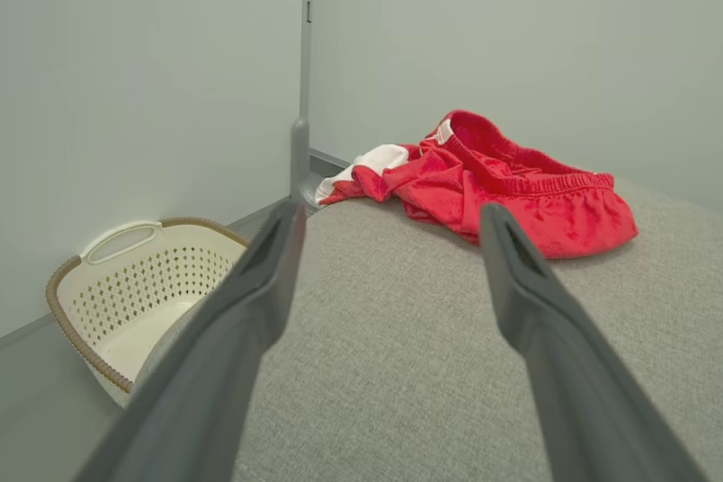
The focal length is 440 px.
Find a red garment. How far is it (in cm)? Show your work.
Location: (468, 168)
Edges: (371, 152), (633, 219)
Size in the image = sqrt((633 - 371)^2 + (219 - 152)^2) = 270 px
Actual size: about 23.7 cm
Depth = focal length * actual size / size in the image = 440 * 23.7 / 270 = 38.6 cm
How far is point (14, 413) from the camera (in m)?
0.527
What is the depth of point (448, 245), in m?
0.353
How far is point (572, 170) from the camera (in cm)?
42.5
